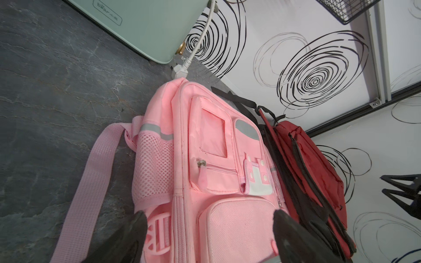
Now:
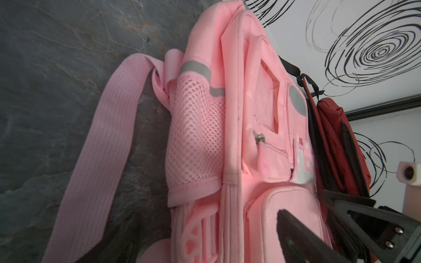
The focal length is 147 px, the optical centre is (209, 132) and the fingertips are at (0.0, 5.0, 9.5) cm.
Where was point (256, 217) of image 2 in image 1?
[203, 220]
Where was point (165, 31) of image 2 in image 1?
[134, 101]
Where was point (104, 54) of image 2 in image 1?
[92, 125]
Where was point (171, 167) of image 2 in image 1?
[134, 189]
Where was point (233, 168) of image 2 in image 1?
[178, 185]
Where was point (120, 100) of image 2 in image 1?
[102, 153]
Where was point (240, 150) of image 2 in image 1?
[187, 173]
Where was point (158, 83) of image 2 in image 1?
[128, 137]
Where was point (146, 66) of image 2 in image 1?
[120, 128]
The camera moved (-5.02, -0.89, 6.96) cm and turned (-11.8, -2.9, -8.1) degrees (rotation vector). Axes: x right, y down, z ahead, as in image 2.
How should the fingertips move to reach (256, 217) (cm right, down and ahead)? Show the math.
In image 1: (203, 220)
Lens distortion: small
With the camera's turn undone = (203, 220) rotated by (11.8, 2.9, 8.1) degrees = (201, 182)
Shift in x = 201 − 256 = -55 px
Pixels from centre = 201 − 209 = -8 px
Depth = (focal length × move right − pixels from centre × move ahead) ÷ shift = (147 × (-5.02) − (-8) × 6.96) ÷ (-55) = (-737.94 − (-55.68)) ÷ (-55) = -682.26 ÷ (-55) = 12.4 cm
Right of the camera ≈ 4.0 cm
Down from the camera ≈ 6.7 cm
From the fingertips = (right, down, depth) − fingertips = (4.0, 6.7, 12.4) − (0.0, 5.0, 9.5) = (4.0, 1.7, 2.9) cm
Between the fingers? no
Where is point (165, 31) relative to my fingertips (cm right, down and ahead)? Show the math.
In image 1: (134, 101)
Lens distortion: small, but non-square pixels can throw off triangulation
Depth ≈ 15.9 cm
Right of the camera ≈ -4.8 cm
Down from the camera ≈ -10.3 cm
From the fingertips = (right, down, depth) − fingertips = (-4.8, -10.3, 15.9) − (0.0, 5.0, 9.5) = (-4.8, -15.3, 6.4) cm
Between the fingers? no
